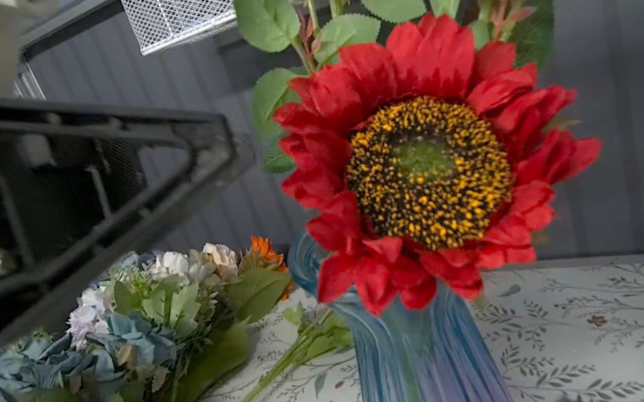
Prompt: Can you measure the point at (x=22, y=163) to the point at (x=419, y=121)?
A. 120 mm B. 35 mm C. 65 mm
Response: A

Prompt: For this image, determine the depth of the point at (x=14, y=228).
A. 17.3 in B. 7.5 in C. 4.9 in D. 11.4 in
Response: C

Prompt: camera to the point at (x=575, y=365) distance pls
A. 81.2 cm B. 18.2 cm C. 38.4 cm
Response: C

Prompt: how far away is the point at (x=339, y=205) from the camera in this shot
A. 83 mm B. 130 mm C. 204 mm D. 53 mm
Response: B

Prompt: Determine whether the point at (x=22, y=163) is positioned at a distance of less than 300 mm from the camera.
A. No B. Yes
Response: B

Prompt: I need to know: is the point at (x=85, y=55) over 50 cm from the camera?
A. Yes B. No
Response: A

